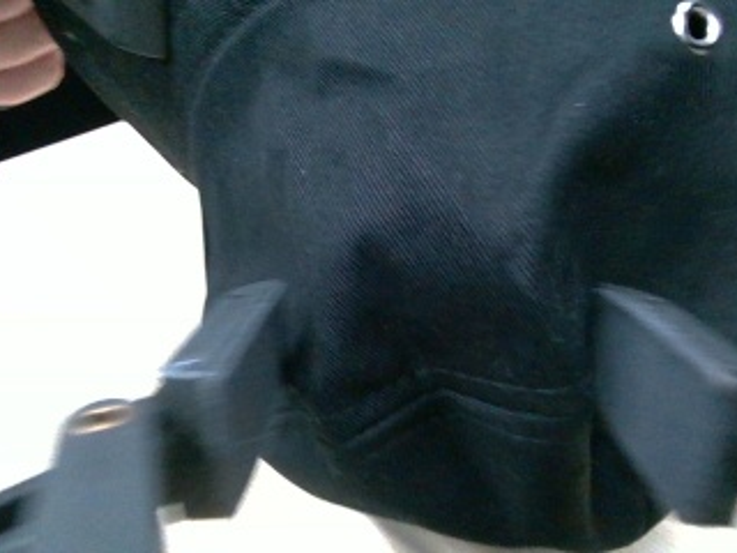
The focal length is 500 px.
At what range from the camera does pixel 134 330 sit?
10.91 inches

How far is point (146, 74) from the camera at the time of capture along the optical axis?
0.130 m

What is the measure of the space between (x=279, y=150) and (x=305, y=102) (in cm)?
1.2

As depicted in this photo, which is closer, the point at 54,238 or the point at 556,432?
the point at 556,432

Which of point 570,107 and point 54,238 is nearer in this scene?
point 570,107

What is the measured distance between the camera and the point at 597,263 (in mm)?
85

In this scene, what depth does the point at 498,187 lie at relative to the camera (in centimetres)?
9.0

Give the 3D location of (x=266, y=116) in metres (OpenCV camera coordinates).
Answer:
(-0.022, -0.035, 0.111)

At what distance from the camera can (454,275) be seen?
0.093 metres

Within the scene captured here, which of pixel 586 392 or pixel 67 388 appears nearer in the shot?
pixel 586 392

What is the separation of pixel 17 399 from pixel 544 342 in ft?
0.865

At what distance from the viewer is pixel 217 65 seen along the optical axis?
105 mm

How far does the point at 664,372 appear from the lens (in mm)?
69

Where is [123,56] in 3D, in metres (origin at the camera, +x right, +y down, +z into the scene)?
(-0.063, -0.057, 0.131)

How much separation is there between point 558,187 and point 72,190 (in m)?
0.465

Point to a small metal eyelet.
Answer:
(696, 24)

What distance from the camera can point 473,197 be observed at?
0.298 feet

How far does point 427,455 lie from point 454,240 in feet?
0.138
